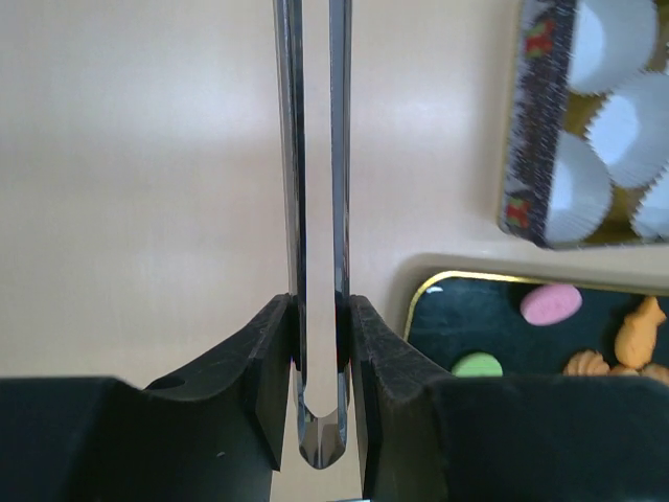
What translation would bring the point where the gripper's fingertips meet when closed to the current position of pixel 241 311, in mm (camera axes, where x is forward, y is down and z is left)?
(148, 23, 64)

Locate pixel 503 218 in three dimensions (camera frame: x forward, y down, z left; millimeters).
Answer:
(306, -29, -125)

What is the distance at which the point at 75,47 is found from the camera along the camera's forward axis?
237 millimetres

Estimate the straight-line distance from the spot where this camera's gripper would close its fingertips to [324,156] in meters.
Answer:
0.15

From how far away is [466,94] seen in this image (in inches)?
11.17

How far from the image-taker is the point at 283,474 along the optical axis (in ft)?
1.13

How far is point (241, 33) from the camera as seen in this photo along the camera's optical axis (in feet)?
0.82

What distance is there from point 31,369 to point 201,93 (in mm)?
223

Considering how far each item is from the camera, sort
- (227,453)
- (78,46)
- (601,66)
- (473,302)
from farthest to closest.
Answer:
(473,302) → (601,66) → (78,46) → (227,453)

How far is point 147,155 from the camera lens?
0.849ft

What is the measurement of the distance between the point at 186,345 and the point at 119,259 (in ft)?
0.25

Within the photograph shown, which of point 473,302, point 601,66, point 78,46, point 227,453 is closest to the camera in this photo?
point 227,453

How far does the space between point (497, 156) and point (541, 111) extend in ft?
0.15

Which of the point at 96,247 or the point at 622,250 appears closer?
the point at 96,247

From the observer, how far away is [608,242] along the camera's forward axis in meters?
0.29

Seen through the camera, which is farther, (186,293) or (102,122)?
(186,293)

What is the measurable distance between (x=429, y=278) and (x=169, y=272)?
0.19 m

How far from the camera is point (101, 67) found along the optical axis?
0.792ft

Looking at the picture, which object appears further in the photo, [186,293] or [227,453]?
[186,293]

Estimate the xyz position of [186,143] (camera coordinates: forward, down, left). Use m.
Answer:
(0.261, -0.072, 0.097)

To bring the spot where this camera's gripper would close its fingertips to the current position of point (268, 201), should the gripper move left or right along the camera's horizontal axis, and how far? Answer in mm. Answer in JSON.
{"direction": "left", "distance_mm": 41}

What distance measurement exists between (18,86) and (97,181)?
0.215 feet

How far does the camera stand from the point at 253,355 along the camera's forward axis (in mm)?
90

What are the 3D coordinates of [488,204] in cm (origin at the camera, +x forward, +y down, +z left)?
(30.9, -4.0, -11.5)

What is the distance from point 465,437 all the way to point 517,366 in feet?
1.18

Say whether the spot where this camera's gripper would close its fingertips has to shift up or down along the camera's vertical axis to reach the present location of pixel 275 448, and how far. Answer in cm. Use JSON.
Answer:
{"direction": "down", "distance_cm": 3.3}

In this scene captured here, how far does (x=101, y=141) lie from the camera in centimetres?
25.2
